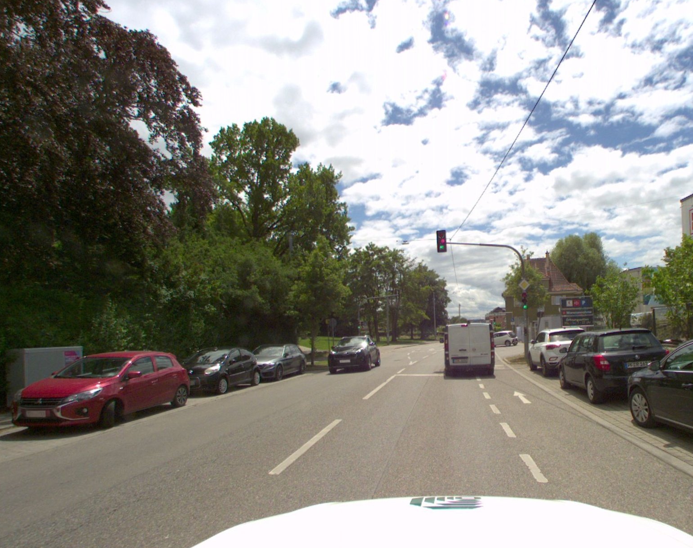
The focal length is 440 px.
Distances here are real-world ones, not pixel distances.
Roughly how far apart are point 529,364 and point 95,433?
1532cm

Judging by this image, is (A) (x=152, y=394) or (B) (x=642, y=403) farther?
(A) (x=152, y=394)

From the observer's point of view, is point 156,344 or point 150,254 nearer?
point 156,344

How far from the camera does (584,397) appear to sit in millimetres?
8531

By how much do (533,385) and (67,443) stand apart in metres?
10.5

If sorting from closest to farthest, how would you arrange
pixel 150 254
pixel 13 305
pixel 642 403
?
pixel 642 403
pixel 13 305
pixel 150 254

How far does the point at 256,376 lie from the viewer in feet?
54.9

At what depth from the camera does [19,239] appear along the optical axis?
20.0m

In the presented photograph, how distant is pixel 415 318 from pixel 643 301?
56.2 metres

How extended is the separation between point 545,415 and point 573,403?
132 cm

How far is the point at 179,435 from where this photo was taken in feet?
25.9

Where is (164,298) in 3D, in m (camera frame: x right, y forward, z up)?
(-6.79, 18.86, -1.05)

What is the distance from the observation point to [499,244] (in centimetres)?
2032

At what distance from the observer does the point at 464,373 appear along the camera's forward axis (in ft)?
52.6

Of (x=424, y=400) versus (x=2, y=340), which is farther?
(x=2, y=340)

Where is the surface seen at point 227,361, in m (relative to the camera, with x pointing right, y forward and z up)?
(-3.71, 15.14, -2.89)

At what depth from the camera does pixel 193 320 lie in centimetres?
2133

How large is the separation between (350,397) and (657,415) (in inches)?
273

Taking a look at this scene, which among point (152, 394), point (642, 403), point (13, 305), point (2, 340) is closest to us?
point (642, 403)

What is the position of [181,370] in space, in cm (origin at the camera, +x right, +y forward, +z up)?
(-420, 1252, -258)

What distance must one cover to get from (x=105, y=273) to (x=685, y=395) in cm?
1847

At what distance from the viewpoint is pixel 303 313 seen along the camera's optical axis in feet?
82.8

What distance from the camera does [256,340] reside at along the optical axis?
2626cm
